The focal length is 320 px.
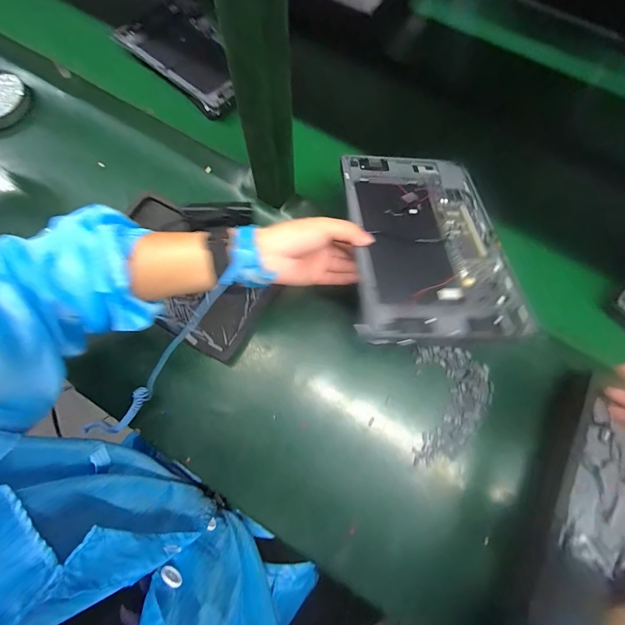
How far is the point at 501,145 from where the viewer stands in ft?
2.344

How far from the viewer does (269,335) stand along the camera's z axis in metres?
0.433

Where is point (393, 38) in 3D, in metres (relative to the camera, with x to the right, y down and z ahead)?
(0.161, -0.542, 0.636)

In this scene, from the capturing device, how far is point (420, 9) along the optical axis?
0.646m

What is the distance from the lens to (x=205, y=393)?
41.6 cm

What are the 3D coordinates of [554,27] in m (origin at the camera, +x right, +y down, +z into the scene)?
(0.476, -0.562, 0.633)

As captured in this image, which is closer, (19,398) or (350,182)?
(19,398)

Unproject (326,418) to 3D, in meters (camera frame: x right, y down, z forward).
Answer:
(0.017, 0.134, 0.403)

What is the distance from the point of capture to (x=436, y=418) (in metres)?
0.401

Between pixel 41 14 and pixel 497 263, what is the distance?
0.960 meters

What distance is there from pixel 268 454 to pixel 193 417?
0.106 metres

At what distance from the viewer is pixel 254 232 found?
300 mm

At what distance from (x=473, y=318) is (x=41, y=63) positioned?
2.617 ft

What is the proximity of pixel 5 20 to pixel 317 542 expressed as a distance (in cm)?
109.9

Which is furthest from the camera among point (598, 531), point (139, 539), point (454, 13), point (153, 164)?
point (454, 13)

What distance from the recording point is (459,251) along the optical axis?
1.146 ft

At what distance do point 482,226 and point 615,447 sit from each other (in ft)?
0.972

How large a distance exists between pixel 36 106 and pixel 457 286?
70.3 centimetres

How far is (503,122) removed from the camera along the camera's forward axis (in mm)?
692

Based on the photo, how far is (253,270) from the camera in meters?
0.295

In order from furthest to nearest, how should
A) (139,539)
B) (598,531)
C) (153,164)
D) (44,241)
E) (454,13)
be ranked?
(454,13) → (153,164) → (598,531) → (44,241) → (139,539)

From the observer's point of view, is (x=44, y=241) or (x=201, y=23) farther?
(x=201, y=23)
